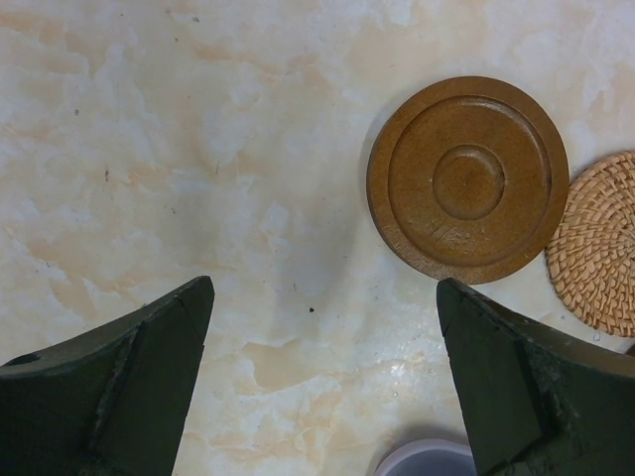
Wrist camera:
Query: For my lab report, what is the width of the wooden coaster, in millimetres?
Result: About 110 mm
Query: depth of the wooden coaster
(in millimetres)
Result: About 210 mm
